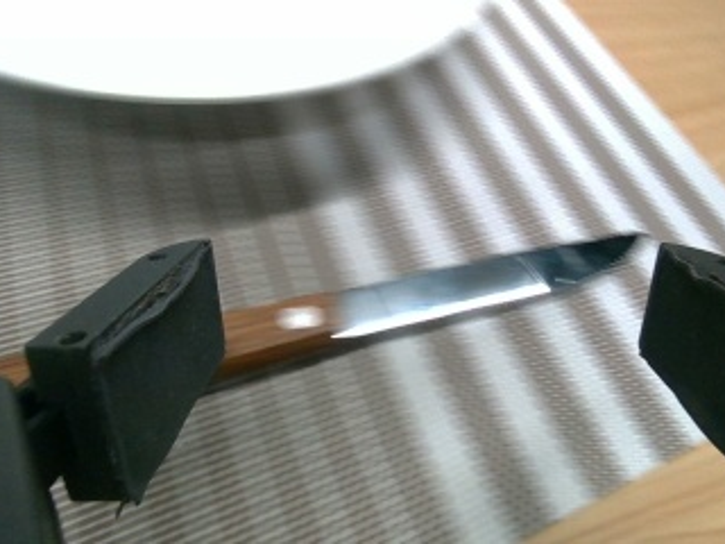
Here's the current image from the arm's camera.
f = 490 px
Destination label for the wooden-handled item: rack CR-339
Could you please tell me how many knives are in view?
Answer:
There is one knife in view.
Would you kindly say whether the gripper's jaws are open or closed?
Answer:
They are open.
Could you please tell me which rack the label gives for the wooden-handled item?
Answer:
The label gives rack CR-339.
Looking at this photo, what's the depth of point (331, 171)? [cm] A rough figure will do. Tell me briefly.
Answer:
Looks like 16 cm.
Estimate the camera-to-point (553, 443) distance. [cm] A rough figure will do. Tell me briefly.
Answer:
Maybe 12 cm.
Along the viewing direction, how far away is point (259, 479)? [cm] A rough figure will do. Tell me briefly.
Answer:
Roughly 11 cm from the viewpoint.
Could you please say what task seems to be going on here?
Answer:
The gripper seems to be getting ready to pick up, or to have just set down, a wooden-handled utensil on a striped mat.
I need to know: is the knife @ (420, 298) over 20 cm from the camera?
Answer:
No
